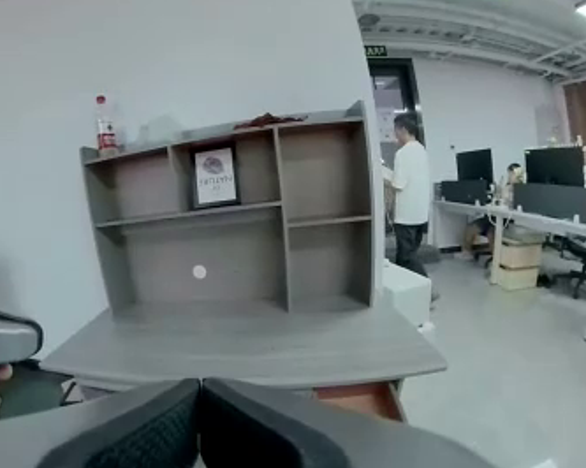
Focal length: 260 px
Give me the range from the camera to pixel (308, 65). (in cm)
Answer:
About 85.6 cm
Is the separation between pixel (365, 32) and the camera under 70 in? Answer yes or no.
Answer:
No
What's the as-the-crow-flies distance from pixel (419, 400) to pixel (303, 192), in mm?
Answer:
About 1295 mm
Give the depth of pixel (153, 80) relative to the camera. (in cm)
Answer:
About 79.7 cm
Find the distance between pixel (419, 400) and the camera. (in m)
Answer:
About 1.334 m
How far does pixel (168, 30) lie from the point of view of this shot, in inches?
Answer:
About 30.5 in
